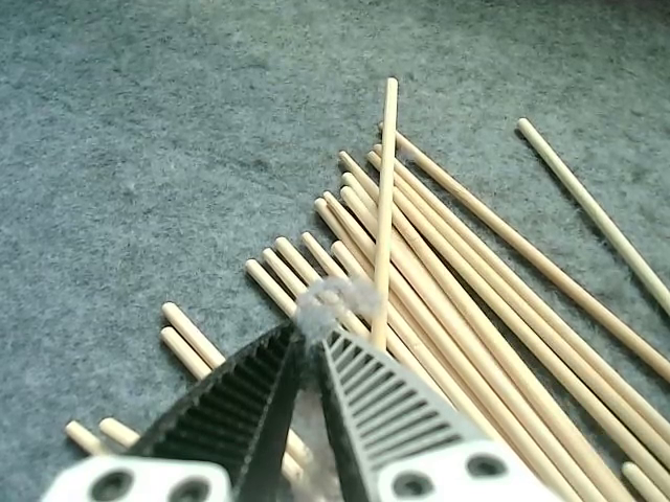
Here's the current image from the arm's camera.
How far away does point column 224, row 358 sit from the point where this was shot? 17.7 cm
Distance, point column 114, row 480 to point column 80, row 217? 16.3 cm
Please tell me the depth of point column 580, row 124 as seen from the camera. 23.9 cm
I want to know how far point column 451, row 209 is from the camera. 21.1 cm
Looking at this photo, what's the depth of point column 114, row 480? 7.1 cm
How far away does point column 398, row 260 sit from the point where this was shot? 19.0 cm
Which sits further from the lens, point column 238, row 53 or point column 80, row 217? Point column 238, row 53
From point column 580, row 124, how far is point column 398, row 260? 12.9 cm
